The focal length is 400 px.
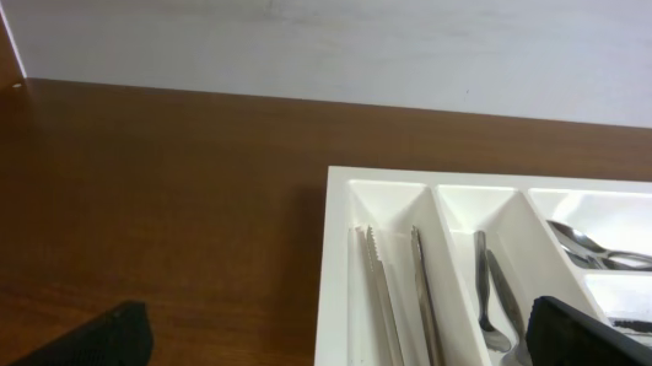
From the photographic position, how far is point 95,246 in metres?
0.348

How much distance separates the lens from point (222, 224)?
37.7cm

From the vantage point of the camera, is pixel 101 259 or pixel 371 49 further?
pixel 371 49

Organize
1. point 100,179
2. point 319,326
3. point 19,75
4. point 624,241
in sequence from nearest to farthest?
point 319,326, point 624,241, point 100,179, point 19,75

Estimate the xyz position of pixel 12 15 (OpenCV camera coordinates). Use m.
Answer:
(-0.469, -0.251, 0.610)

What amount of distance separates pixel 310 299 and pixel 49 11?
1.967ft

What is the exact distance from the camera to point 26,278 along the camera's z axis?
12.48 inches

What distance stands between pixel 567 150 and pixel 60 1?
2.450 feet

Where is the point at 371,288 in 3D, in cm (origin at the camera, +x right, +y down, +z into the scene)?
(3.6, 8.3, 31.6)

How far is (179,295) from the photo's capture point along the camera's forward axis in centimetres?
30.8

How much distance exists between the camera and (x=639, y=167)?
48.5 centimetres

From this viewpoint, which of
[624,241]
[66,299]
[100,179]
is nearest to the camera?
[66,299]

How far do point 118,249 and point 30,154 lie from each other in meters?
0.224

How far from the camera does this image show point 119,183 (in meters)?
0.425

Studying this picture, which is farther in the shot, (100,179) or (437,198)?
(100,179)

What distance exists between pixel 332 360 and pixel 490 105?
0.505 m

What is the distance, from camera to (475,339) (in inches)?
8.87

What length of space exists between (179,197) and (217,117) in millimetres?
188

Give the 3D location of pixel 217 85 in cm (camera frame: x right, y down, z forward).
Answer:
(-16.9, -15.3, 63.1)

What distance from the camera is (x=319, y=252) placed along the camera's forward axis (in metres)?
0.349

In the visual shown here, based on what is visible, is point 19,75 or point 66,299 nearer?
point 66,299

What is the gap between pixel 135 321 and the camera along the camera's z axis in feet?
0.300

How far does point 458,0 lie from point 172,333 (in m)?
0.511
